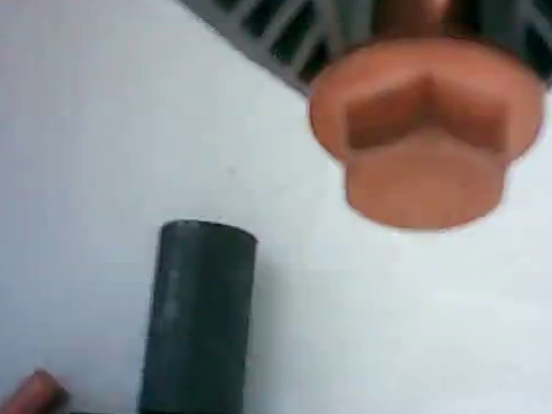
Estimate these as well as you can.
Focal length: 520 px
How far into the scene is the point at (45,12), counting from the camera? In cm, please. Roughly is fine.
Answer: 21
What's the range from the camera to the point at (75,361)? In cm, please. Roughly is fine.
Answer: 23
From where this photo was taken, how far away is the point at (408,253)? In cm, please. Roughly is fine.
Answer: 23
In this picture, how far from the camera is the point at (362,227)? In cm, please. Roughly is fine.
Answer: 22
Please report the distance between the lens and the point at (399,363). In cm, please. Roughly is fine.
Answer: 23
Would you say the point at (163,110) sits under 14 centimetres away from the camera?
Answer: No.
